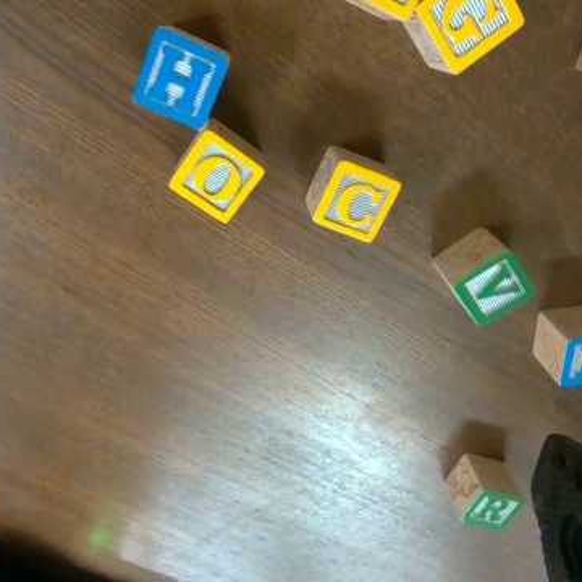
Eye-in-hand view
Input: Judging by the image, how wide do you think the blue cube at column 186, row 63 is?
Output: Around 2.9 cm
